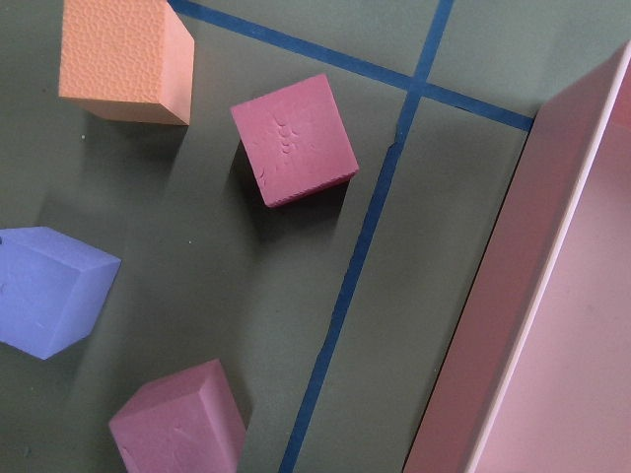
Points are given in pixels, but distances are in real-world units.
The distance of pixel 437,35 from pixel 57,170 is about twenty-nine centimetres.
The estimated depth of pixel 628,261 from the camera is thirty-three centimetres.
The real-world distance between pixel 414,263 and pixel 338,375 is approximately ten centimetres.
